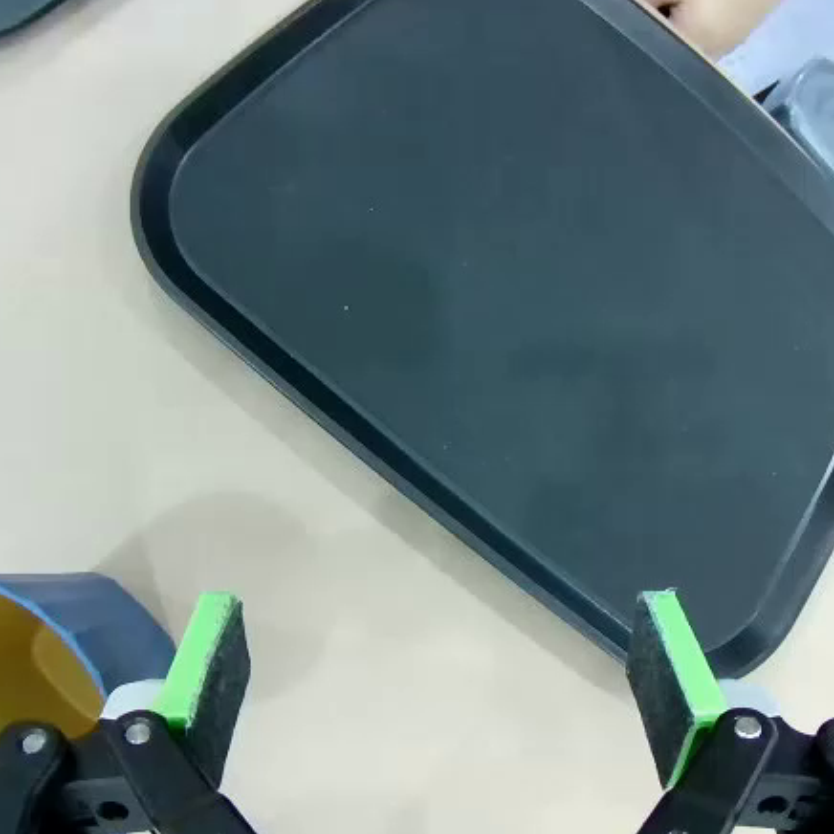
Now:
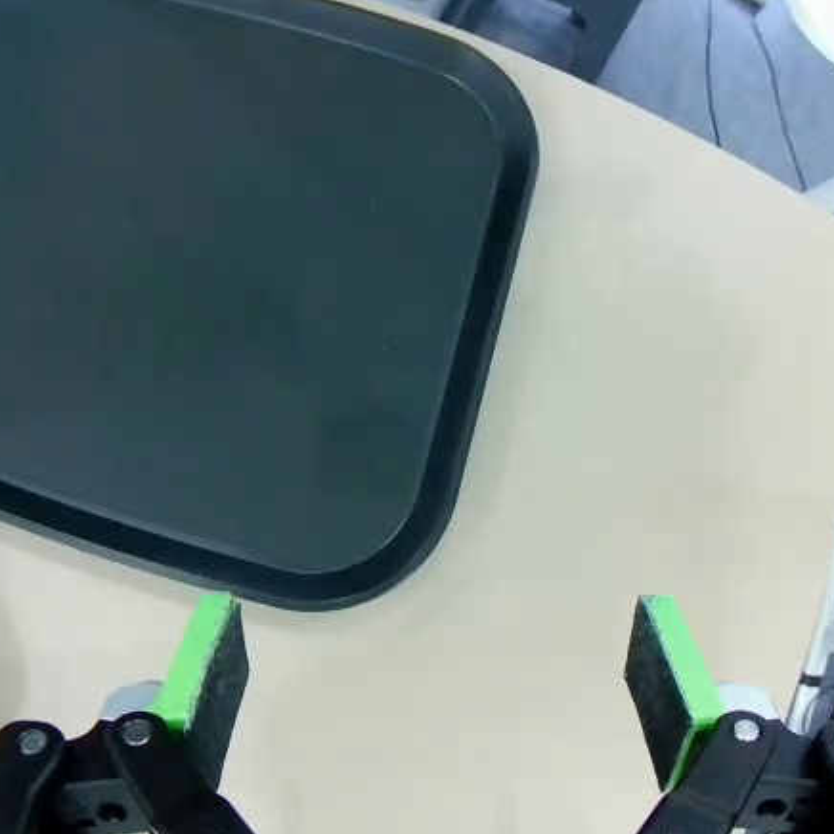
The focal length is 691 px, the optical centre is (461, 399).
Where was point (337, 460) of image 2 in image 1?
[711, 559]
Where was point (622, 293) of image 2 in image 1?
out of view
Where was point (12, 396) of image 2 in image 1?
[436, 370]
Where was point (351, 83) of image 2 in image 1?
[799, 235]
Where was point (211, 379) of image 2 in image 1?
[637, 443]
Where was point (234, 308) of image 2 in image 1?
[674, 388]
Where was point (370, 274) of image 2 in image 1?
[780, 408]
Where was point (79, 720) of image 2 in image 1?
[350, 727]
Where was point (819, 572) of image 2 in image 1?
out of view
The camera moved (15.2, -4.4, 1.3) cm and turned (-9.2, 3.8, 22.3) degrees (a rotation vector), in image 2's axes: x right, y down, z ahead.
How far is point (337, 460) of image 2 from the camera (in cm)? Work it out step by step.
Same point in image 1: (711, 559)
Lens distortion: too large to triangulate
Depth by eye ≈ 28.3 cm
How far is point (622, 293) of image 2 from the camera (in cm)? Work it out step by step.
Same point in image 1: out of view, so can't triangulate
Depth by eye ≈ 32.7 cm
